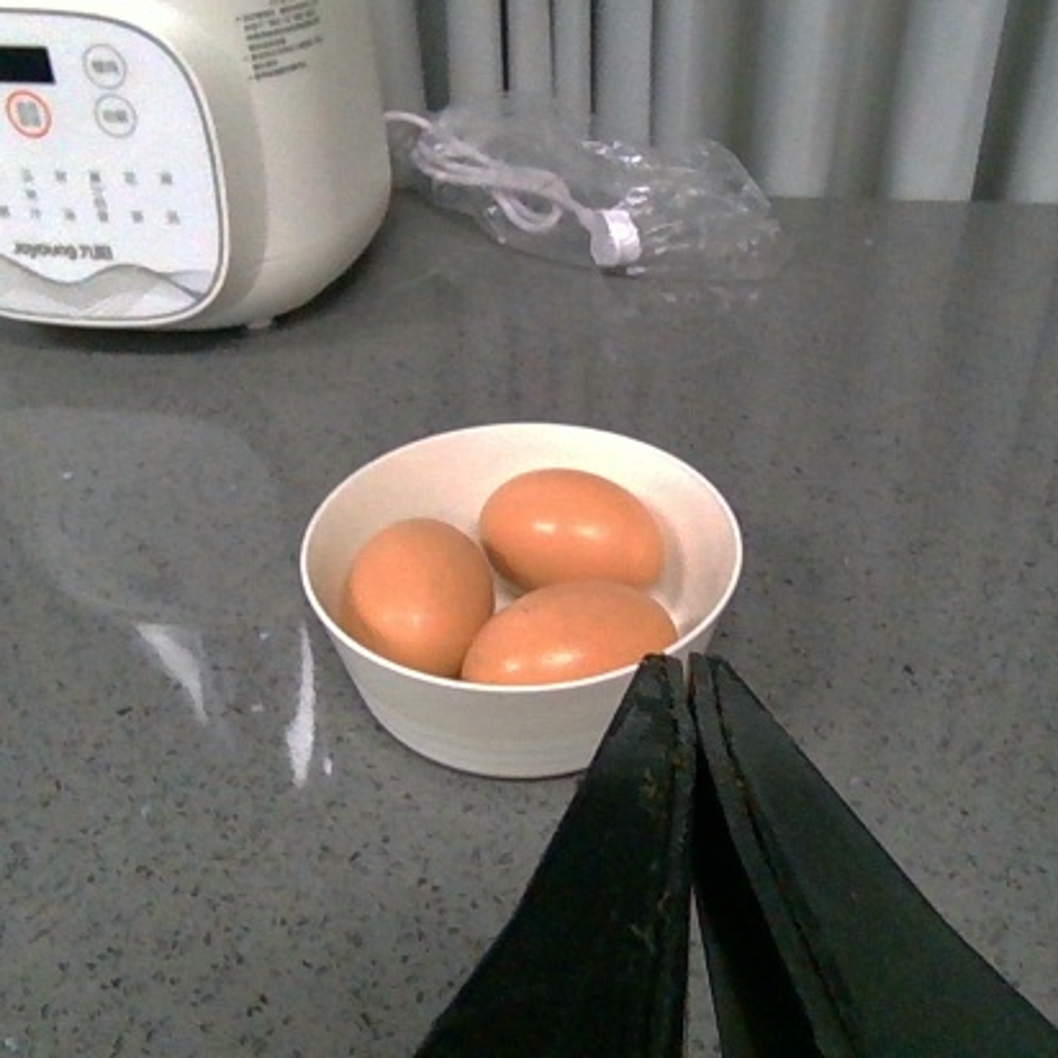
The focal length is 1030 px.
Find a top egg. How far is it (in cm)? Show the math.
Pixel: (558, 525)
Opposite edges: (481, 530), (658, 526)
Apparent size = √((658 - 481)² + (530 - 526)²) = 177 px
Physical size ≈ 5.3 cm
Distance from the camera = focal length × physical size / apparent size = 1030 × 5.3 / 177 = 30.8 cm
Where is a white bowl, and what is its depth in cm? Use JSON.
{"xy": [489, 730], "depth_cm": 24.3}
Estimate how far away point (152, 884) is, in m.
0.238
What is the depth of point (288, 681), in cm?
29.7
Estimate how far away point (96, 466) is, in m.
0.398
